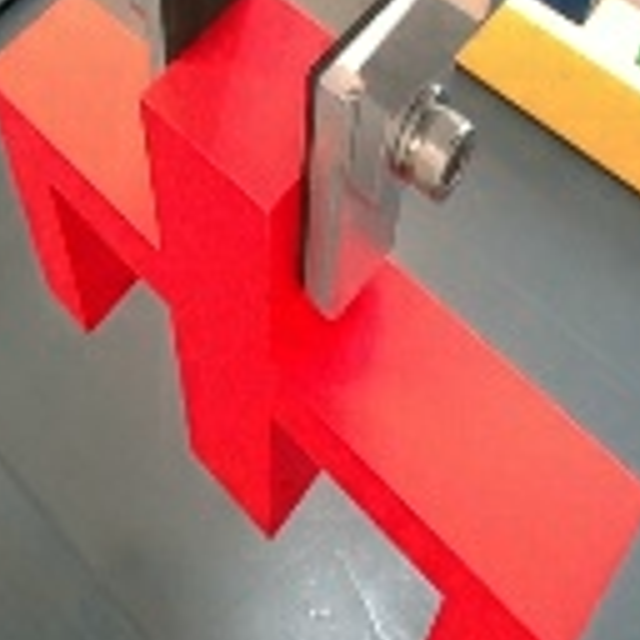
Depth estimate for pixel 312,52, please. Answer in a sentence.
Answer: Relative to the camera, pixel 312,52 sits at a depth of 0.138 meters.
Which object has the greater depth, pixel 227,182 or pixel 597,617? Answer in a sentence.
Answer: Between pixel 227,182 and pixel 597,617, the more distant from the lens is pixel 597,617.
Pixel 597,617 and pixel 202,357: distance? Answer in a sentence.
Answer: The real-world distance between pixel 597,617 and pixel 202,357 is approximately 0.296 meters.
